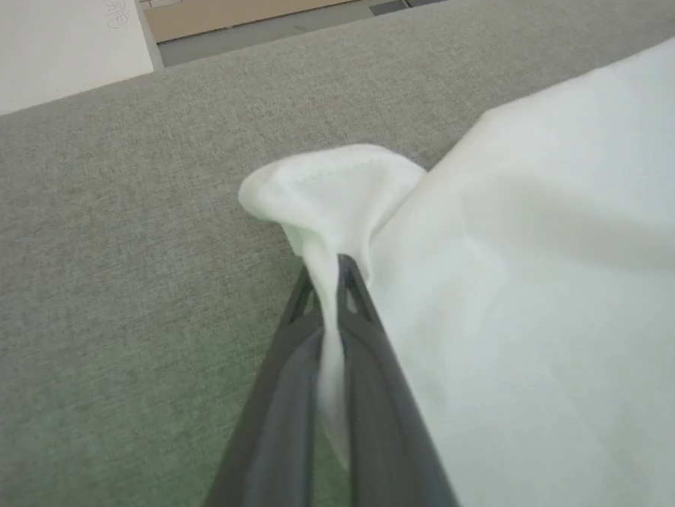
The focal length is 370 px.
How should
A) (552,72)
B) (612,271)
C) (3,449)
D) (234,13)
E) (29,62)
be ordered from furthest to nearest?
(234,13) > (29,62) > (552,72) > (612,271) > (3,449)

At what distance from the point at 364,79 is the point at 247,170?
2.67 inches

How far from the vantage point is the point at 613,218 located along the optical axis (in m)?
0.139

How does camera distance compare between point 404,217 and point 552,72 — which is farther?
point 552,72

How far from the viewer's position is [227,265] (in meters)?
0.123

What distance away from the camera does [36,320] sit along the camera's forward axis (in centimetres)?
11.2

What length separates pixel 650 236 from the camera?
0.138m

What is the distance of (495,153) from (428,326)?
0.236 feet

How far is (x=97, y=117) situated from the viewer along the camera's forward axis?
0.142 m

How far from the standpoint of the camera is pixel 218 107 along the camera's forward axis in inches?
5.84

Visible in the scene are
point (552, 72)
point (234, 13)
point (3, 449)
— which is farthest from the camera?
point (234, 13)

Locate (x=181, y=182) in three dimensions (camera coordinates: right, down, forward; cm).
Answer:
(-5.8, -2.6, 13.3)

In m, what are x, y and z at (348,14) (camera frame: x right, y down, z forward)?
(0.019, -0.440, 0.666)

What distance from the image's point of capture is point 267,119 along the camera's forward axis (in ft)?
0.483

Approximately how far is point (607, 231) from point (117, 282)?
6.80 inches

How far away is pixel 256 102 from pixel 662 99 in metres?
0.181

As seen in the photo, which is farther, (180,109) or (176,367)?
(180,109)

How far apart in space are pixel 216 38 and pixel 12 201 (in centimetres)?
62.0

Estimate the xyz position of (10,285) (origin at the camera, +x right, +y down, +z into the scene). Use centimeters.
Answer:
(-10.9, 1.1, 11.5)

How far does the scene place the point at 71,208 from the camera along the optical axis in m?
0.126

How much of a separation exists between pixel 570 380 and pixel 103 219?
16.4 centimetres

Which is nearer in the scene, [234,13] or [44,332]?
[44,332]

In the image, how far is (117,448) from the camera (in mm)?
102
